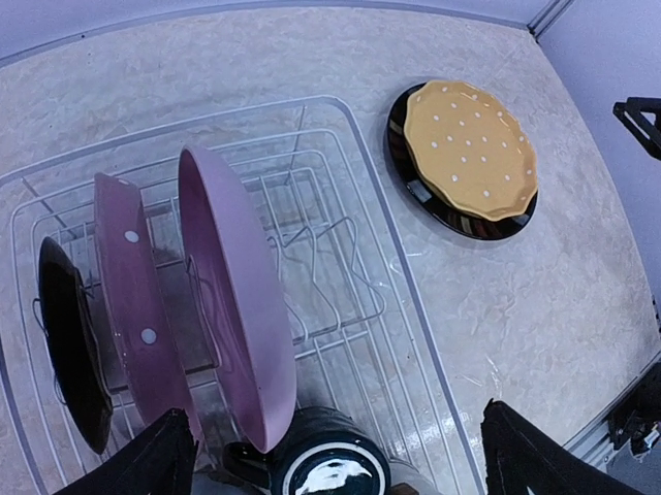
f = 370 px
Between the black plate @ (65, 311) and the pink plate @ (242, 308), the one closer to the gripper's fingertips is the pink plate.
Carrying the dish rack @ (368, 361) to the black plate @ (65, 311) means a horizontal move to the left in the frame.
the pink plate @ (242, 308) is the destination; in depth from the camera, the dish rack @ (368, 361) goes closer
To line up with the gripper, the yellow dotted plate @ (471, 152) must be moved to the left in this image.
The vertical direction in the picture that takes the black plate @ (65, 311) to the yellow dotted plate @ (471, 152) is up.
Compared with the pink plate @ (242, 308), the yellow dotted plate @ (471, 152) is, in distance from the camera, farther.
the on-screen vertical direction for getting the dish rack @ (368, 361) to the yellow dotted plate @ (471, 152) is up
